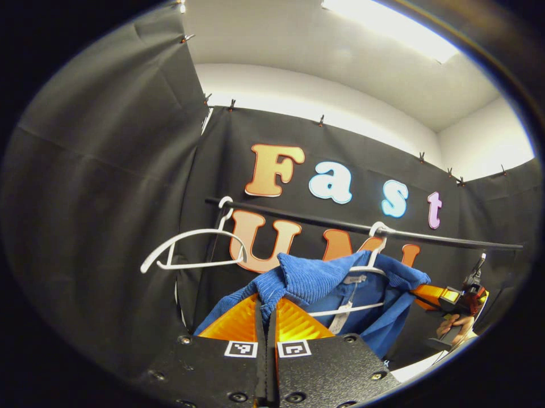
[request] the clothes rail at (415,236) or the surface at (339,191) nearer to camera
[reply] The clothes rail at (415,236)
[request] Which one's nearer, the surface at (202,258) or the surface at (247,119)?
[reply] The surface at (202,258)
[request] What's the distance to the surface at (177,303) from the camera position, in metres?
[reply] 0.728 m
